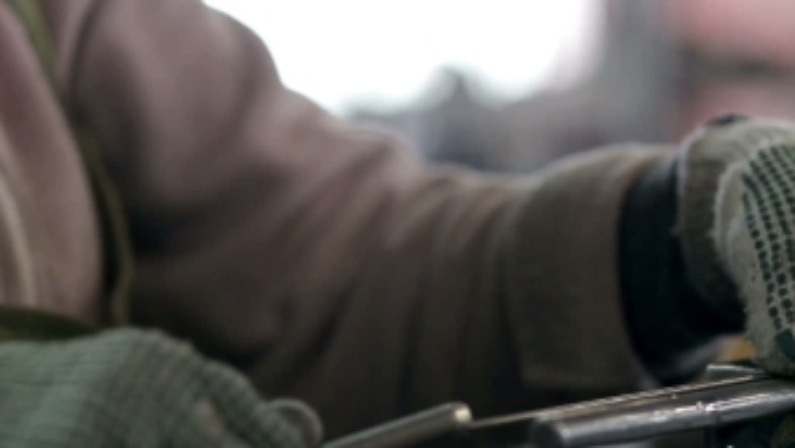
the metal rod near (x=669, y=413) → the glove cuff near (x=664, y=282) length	171 mm.
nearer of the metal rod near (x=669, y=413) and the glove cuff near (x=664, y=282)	The metal rod.
